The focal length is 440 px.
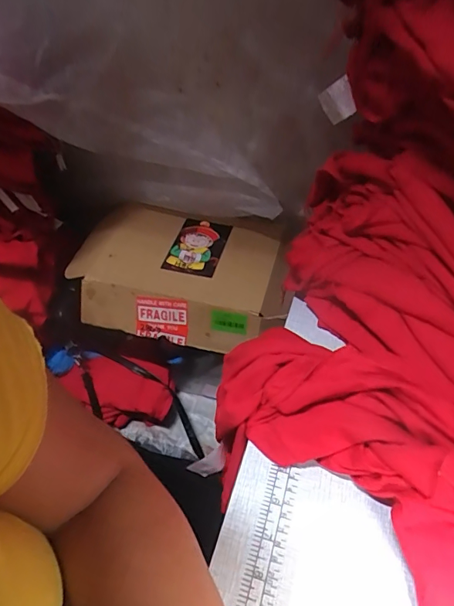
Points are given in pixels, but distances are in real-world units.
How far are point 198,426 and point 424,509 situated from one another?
507 mm

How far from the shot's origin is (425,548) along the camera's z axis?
0.286 metres

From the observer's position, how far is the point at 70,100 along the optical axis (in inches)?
20.20

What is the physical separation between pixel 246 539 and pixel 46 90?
47.8cm

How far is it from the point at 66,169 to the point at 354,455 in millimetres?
617

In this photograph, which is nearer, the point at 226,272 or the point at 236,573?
the point at 236,573

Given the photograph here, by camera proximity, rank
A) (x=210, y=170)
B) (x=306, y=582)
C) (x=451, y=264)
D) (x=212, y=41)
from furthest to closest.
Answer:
(x=210, y=170) → (x=212, y=41) → (x=451, y=264) → (x=306, y=582)

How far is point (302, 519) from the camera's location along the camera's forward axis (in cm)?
32.3

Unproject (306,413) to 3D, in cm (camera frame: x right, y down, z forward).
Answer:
(6.3, 8.8, 34.5)

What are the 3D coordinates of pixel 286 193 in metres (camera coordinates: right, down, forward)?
(0.094, -0.174, 0.696)

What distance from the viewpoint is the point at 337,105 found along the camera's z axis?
41.6cm

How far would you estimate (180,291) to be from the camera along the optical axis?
60.6 centimetres

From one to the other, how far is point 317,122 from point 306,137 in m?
0.052

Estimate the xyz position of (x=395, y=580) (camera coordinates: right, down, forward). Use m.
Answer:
(0.114, 0.188, 0.295)

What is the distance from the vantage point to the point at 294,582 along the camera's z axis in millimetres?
297

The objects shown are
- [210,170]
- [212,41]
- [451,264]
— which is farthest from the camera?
[210,170]

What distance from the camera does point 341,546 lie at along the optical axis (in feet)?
1.021

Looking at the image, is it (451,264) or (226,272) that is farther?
(226,272)

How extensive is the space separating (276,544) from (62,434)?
171 millimetres

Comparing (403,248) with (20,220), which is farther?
(20,220)

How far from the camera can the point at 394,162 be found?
14.88 inches

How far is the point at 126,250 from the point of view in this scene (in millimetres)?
655

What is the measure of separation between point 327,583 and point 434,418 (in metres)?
0.135
